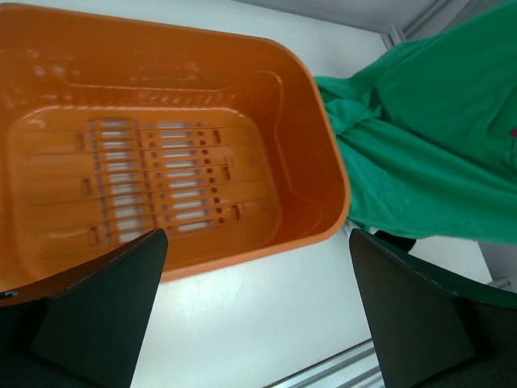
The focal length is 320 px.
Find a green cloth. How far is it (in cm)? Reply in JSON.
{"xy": [424, 120], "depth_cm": 54.9}
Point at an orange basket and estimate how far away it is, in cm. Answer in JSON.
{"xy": [142, 127], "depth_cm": 45.9}
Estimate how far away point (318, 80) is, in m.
0.64
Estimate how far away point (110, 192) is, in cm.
41.2
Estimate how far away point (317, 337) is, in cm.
50.1
